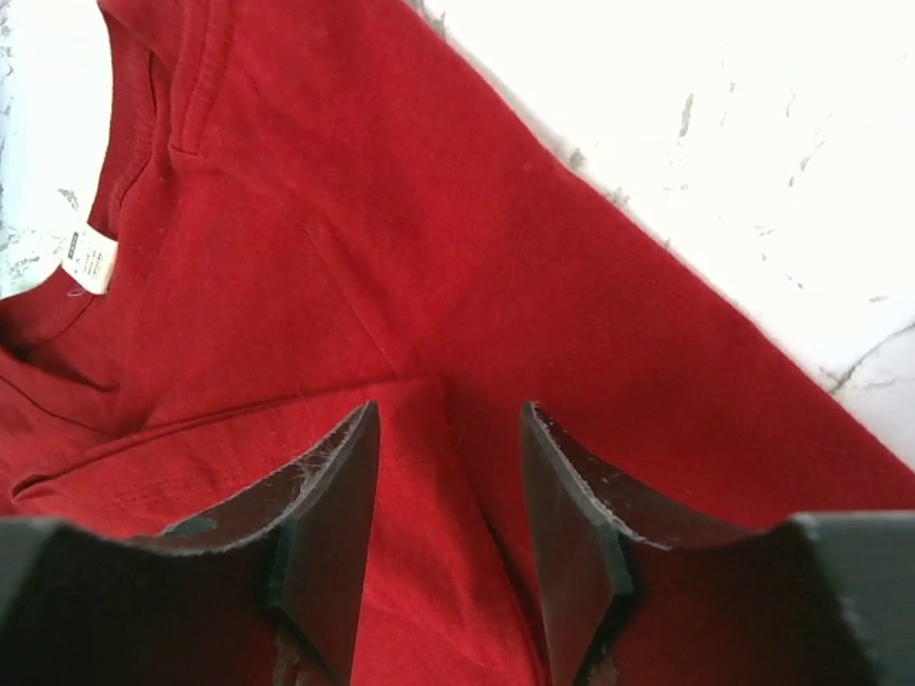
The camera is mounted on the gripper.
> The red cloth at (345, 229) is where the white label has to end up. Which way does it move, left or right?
right
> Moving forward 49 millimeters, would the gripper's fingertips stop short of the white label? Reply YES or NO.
YES.
